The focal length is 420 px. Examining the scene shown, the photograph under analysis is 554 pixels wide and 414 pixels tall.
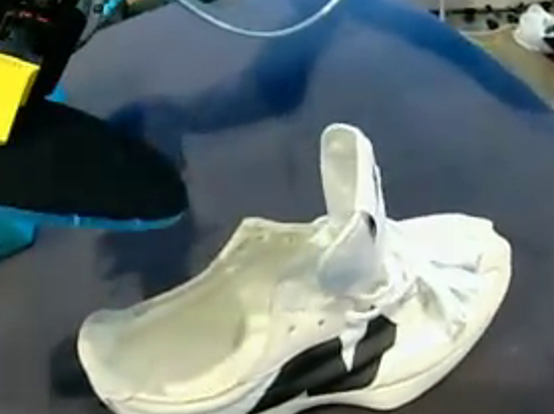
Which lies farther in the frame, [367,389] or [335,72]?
[335,72]

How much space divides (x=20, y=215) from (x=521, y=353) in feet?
1.036

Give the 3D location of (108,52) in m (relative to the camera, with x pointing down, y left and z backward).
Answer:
(-0.320, 0.325, -0.758)

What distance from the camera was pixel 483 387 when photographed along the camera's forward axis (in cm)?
25.0

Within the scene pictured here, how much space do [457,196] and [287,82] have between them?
274 mm

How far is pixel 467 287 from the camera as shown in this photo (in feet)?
0.776

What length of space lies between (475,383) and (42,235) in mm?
455

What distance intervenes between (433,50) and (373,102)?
0.169 meters

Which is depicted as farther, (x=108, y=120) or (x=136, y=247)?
(x=108, y=120)

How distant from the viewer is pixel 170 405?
19.8 cm

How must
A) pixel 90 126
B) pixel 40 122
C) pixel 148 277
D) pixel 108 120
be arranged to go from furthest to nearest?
pixel 108 120
pixel 148 277
pixel 90 126
pixel 40 122

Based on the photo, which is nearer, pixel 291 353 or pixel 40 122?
pixel 40 122

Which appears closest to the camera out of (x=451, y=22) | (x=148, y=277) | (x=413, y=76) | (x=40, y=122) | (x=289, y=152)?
(x=40, y=122)

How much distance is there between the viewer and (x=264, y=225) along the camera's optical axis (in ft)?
0.731

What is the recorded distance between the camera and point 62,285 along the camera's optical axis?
0.374m

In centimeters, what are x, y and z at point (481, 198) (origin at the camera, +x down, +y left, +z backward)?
(-1.4, -19.0, -36.2)

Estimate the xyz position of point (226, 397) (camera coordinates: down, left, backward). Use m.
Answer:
(0.097, 0.025, -0.199)

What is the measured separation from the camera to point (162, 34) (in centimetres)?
75.7

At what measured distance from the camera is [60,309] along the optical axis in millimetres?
355

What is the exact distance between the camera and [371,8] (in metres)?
0.679

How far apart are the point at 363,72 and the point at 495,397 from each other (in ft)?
1.382

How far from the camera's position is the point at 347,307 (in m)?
0.207

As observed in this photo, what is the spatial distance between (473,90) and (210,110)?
1.095ft
